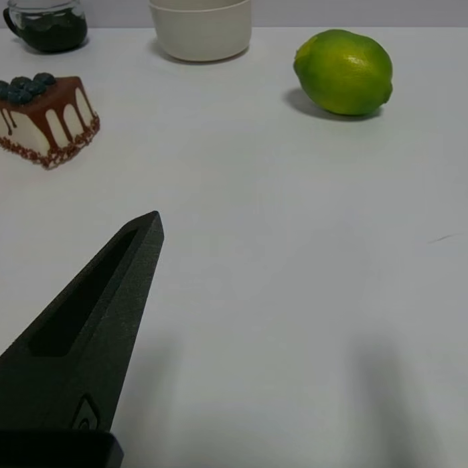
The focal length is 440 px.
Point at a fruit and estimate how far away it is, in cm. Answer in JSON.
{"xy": [341, 65], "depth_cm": 34.7}
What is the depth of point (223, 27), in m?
0.464
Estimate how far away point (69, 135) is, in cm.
33.6
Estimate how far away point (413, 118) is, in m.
0.394
